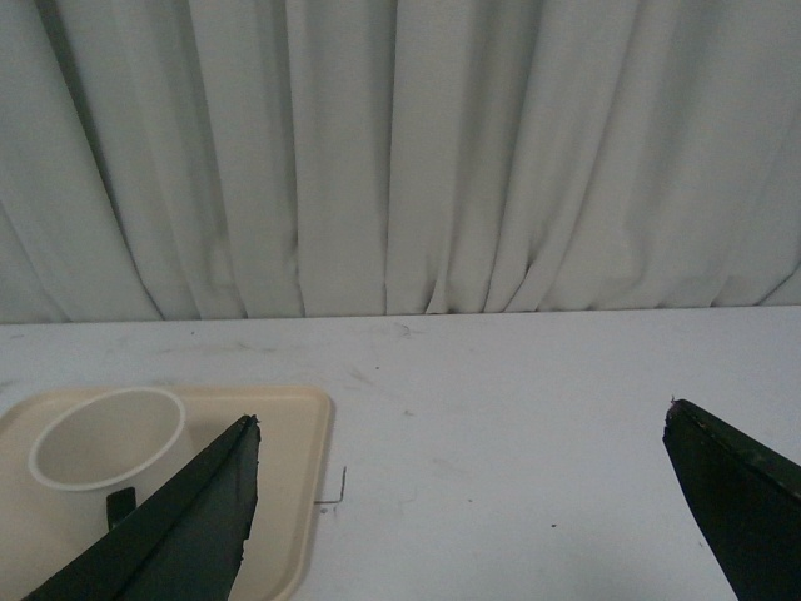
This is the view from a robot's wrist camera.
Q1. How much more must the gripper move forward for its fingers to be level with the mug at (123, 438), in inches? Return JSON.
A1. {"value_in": 8.2}

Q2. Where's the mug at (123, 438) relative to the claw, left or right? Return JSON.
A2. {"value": "left"}

